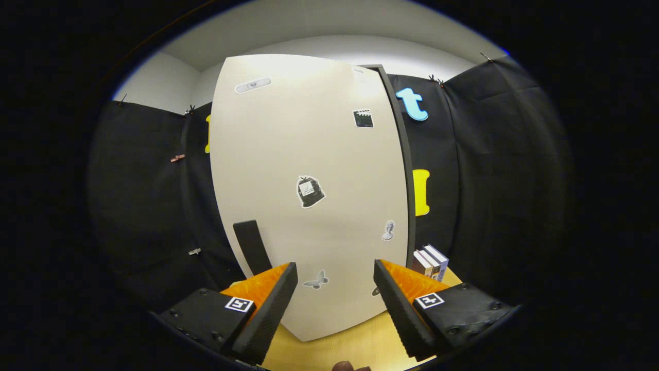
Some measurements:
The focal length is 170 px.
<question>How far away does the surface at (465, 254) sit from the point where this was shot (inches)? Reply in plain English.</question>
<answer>From where the picture was taken, the surface at (465, 254) is about 33.4 inches away.</answer>
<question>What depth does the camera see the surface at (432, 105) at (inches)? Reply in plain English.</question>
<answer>The camera sees the surface at (432, 105) at a depth of 32.9 inches.</answer>
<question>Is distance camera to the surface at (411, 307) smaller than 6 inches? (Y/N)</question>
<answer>Y.</answer>
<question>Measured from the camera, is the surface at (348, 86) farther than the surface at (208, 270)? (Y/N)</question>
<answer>N.</answer>
